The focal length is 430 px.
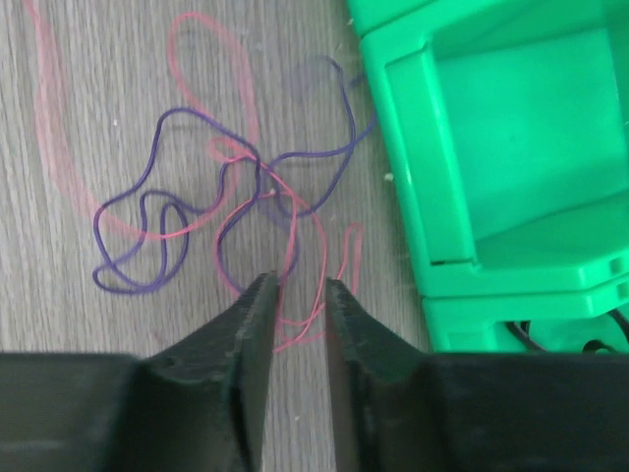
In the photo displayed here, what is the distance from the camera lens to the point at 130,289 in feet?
0.64

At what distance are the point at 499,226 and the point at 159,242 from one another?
0.597ft

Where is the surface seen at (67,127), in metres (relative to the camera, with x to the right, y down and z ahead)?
(-0.109, -0.048, 0.184)

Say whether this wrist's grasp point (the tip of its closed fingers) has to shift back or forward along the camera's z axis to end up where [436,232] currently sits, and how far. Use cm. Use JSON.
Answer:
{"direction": "forward", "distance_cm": 3.9}

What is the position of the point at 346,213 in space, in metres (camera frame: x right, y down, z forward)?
(0.016, -0.011, 0.220)

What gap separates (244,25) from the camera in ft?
0.66

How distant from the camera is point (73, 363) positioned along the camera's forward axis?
33 mm

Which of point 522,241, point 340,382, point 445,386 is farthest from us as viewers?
point 522,241

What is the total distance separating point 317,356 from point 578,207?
17.4 centimetres

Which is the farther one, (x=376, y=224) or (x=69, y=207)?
(x=376, y=224)

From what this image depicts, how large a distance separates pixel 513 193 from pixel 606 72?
0.10 metres

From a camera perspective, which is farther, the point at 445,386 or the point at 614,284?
the point at 614,284

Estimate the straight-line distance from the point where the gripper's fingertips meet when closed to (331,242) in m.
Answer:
0.07

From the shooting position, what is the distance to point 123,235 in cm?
19.2

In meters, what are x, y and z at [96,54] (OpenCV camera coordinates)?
(-0.096, -0.080, 0.185)

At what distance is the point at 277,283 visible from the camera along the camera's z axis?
21.1 cm

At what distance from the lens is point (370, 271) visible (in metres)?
0.23

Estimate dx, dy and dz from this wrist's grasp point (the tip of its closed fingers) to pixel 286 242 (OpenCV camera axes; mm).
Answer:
(-8, -14, 64)

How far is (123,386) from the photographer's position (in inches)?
1.49

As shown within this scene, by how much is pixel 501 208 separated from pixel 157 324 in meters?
0.19

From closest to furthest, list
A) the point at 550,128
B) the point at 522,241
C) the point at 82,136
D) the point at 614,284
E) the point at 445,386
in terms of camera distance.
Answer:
1. the point at 445,386
2. the point at 614,284
3. the point at 82,136
4. the point at 522,241
5. the point at 550,128

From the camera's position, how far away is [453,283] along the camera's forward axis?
0.19 metres

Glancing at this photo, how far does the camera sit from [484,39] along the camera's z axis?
0.671ft

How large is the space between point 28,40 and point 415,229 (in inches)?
7.34

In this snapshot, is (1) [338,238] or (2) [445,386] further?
(1) [338,238]

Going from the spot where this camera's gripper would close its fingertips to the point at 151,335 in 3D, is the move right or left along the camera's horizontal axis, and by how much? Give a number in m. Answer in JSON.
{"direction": "left", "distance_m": 0.071}

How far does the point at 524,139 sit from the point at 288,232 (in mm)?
146
